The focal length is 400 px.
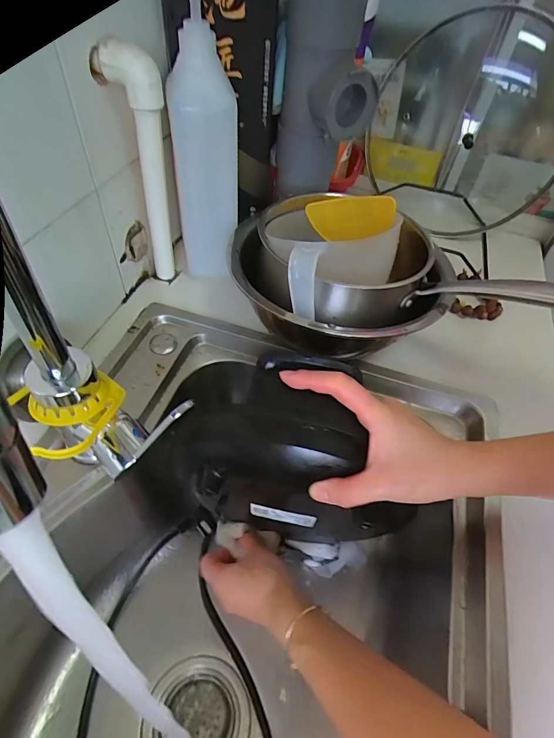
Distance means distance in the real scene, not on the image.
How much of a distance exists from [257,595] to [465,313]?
42.3 cm

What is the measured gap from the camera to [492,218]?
0.668m

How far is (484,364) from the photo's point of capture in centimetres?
49.0

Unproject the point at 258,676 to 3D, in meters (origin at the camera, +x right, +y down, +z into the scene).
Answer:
(-0.020, 0.339, 0.437)

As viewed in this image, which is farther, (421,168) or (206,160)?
(421,168)

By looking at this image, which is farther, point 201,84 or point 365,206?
point 365,206

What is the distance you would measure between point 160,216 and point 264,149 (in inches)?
6.73

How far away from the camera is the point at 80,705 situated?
41.0 centimetres

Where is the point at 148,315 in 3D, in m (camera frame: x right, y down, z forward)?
(-0.159, -0.066, 0.488)

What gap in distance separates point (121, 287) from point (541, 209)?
2.168 ft

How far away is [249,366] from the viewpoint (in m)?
0.488

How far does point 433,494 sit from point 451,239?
499 mm

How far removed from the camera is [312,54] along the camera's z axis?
39.8 centimetres

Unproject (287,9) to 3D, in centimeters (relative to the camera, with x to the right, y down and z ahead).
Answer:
(1.3, -43.6, 48.0)

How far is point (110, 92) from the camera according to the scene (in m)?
0.382

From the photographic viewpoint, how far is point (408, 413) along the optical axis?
313 mm

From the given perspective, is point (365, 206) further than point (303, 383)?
Yes

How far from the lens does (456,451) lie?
1.002 ft

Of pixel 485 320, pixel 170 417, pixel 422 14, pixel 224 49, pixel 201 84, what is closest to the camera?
pixel 170 417

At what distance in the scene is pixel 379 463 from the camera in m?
0.296

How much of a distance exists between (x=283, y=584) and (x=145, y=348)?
0.958ft

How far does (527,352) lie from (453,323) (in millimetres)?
93

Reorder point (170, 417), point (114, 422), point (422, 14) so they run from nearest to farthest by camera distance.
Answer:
point (170, 417)
point (114, 422)
point (422, 14)
